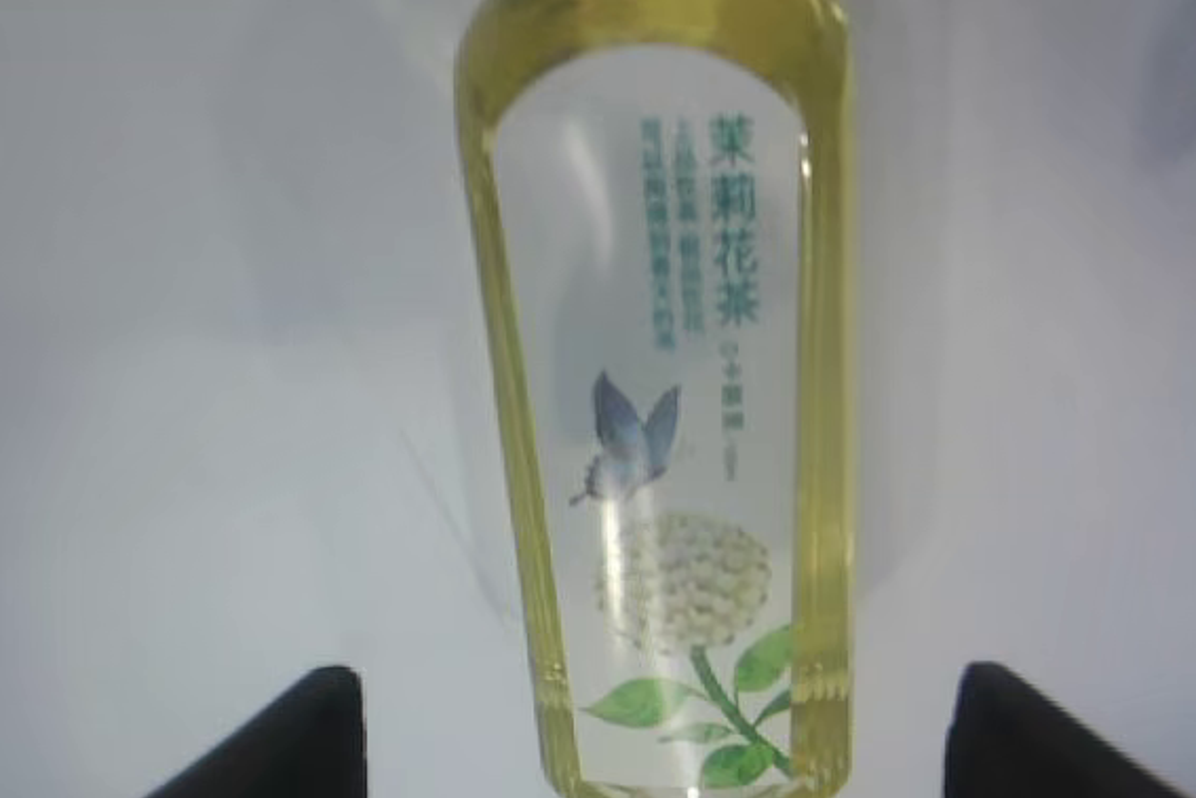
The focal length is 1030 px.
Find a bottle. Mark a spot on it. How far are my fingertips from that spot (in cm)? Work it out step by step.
Where the fingertips would meet: at (657, 737), depth ≈ 12.0 cm
Bottle: at (652, 138), depth ≈ 14.2 cm
Ahead = object depth - fingertip depth = 14.2 - 12.0 = 2.2 cm
Right of the fingertips ≈ 0.0 cm
Down from the fingertips ≈ -7.6 cm
Straight-line distance = √(ahead² + right² + down²) = √(2.2² + 0.0² + (-7.6)²) = 7.9 cm
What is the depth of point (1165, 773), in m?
0.248
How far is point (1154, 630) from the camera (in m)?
0.235
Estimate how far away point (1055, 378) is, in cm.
21.5
